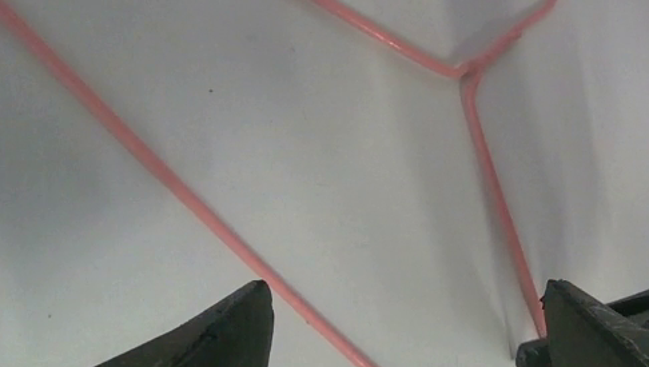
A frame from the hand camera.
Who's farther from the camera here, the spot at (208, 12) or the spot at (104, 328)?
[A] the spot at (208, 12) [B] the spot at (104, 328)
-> [A]
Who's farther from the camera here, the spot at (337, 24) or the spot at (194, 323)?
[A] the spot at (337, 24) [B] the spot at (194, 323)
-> [A]
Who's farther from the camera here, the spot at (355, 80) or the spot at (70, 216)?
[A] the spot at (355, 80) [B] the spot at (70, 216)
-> [A]
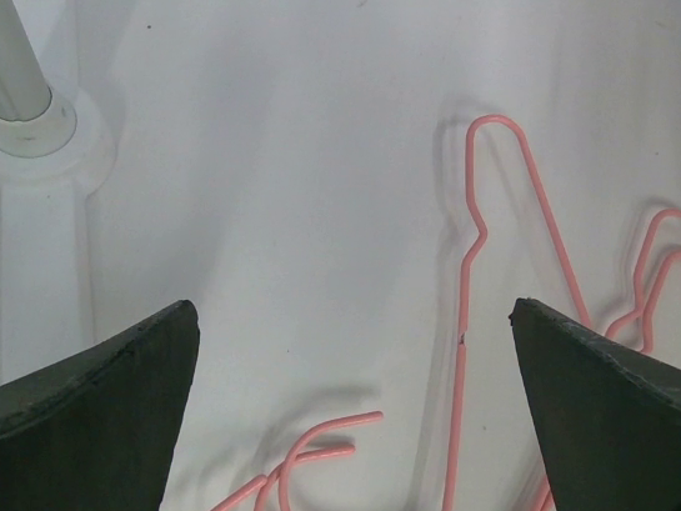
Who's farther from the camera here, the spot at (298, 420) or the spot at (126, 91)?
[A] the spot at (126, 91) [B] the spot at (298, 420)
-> [A]
